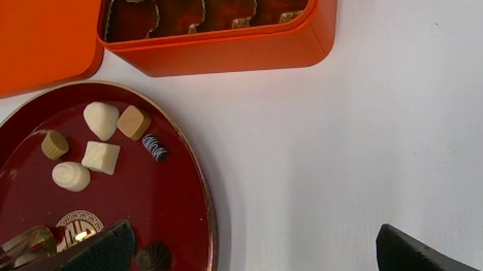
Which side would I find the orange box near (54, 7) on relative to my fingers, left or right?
The answer is left.

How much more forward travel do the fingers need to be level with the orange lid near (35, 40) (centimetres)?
32.0 centimetres in the pointing direction.

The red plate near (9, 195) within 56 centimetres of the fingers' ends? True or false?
true

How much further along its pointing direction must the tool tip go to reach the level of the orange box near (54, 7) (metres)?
About 0.346 metres, forward only.

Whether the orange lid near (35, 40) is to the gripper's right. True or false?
false

